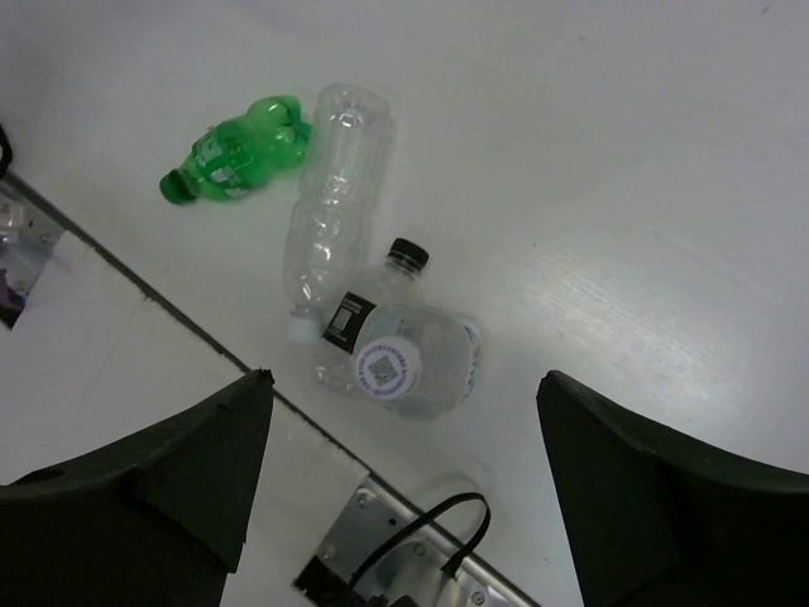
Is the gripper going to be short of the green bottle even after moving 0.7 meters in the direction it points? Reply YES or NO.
NO

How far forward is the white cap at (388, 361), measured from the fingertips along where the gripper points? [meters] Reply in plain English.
Roughly 0.054 meters ahead of the tips.

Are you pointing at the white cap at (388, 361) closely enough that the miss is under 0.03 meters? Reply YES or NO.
NO

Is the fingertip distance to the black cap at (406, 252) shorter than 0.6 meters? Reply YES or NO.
YES

